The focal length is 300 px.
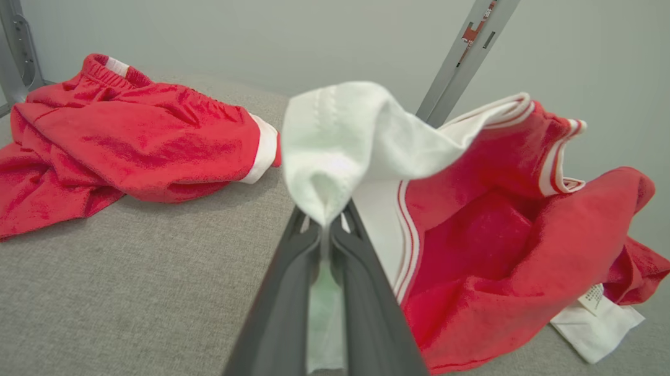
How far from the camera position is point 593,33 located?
0.608m

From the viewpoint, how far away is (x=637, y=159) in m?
0.802

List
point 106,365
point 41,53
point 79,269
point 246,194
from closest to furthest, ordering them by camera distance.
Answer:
point 106,365, point 79,269, point 246,194, point 41,53

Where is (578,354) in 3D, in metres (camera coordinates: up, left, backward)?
(-0.128, -0.187, -0.239)

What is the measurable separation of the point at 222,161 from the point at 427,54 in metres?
0.575

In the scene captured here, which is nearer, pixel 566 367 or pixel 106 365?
pixel 106 365

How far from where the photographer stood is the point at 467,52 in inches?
25.20

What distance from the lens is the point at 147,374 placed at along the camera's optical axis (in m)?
0.146

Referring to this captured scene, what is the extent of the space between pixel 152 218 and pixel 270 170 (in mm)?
106

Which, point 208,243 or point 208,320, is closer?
point 208,320

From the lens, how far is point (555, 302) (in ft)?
0.628

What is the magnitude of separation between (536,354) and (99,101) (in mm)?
375

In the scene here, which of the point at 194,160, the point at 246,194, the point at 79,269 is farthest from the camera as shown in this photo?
the point at 246,194

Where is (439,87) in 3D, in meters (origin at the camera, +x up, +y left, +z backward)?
(0.227, -0.234, -0.688)

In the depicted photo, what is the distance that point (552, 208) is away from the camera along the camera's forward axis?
0.724ft

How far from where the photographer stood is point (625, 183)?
23.5cm

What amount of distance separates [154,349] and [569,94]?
87.5 cm

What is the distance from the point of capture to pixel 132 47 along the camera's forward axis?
63.3cm

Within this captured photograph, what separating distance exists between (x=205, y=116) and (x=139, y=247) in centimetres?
12.0

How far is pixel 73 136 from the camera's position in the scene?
189 millimetres

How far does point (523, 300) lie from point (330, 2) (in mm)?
597

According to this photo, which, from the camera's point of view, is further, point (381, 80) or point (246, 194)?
point (381, 80)

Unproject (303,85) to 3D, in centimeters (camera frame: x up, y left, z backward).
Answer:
(23.7, 7.2, -68.6)
